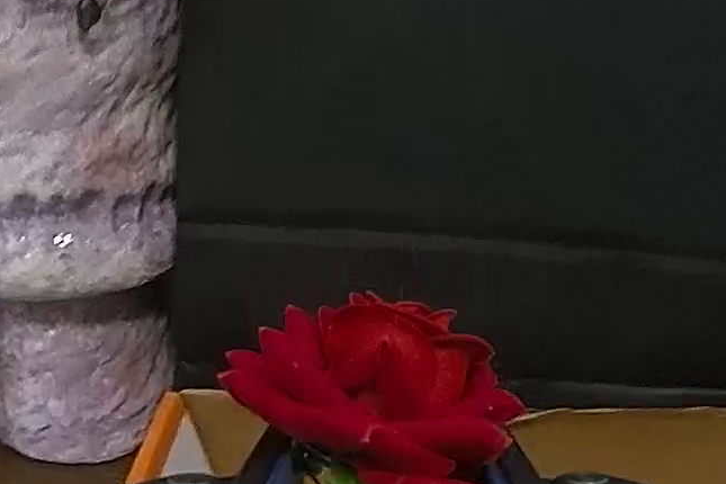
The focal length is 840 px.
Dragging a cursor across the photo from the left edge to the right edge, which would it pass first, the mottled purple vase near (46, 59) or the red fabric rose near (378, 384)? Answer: the mottled purple vase
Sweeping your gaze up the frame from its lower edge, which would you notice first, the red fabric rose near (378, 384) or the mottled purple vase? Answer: the red fabric rose
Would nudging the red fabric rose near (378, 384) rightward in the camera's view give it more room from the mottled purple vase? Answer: yes
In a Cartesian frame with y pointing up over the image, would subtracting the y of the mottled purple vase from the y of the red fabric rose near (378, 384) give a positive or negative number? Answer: negative
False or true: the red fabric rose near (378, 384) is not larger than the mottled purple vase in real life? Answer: true
